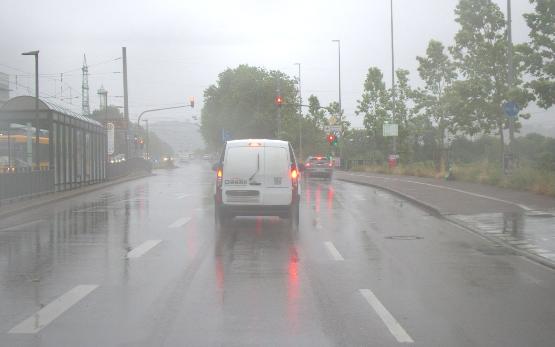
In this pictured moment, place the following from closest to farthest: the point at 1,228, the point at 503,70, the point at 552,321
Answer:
the point at 552,321 < the point at 1,228 < the point at 503,70

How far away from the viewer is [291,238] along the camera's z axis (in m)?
19.4

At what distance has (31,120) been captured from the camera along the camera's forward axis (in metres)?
34.9

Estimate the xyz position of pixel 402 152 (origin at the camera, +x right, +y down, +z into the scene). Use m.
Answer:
(8.41, -1.16, 65.67)

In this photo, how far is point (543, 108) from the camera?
3681cm

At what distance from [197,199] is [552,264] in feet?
25.5

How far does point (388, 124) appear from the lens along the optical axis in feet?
229

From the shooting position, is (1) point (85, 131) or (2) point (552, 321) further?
(1) point (85, 131)

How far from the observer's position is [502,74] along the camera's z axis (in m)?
43.6

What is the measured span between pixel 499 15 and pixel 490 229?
2590cm

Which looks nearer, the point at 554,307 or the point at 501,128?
the point at 554,307

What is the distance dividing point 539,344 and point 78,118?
103 ft

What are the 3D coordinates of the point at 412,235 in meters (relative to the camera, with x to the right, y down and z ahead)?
(2.52, 1.21, 18.33)

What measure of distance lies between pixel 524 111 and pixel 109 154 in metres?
20.2

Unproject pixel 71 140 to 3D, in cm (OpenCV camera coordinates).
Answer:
(-742, -105, 3608)

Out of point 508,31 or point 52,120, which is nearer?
point 52,120

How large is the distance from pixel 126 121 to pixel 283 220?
47.3 metres

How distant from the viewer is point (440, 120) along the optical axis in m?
56.9

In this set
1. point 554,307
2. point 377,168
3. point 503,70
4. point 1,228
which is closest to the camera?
point 554,307

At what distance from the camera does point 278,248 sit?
19.3 meters

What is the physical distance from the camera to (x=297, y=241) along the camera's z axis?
19.5 metres

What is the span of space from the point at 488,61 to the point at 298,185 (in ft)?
86.9

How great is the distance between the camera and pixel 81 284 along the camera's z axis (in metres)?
11.4
